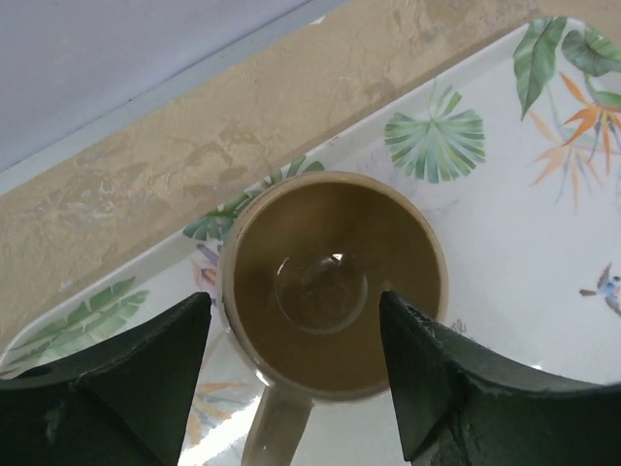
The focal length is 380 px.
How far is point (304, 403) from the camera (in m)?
0.139
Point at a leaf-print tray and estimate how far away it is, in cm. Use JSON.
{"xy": [503, 148], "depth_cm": 25.5}
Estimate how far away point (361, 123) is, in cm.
24.8
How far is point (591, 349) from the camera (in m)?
0.233
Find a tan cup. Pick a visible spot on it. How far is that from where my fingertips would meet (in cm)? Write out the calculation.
Where the fingertips would meet: at (294, 299), depth ≈ 14.8 cm
Tan cup: at (285, 300), depth ≈ 21.6 cm
Forward = object depth - fingertip depth = 21.6 - 14.8 = 6.8 cm
Right of the fingertips ≈ -0.9 cm
Down from the fingertips ≈ 1.2 cm
Straight-line distance = √(forward² + right² + down²) = √(6.8² + (-0.9)² + 1.2²) = 7.0 cm
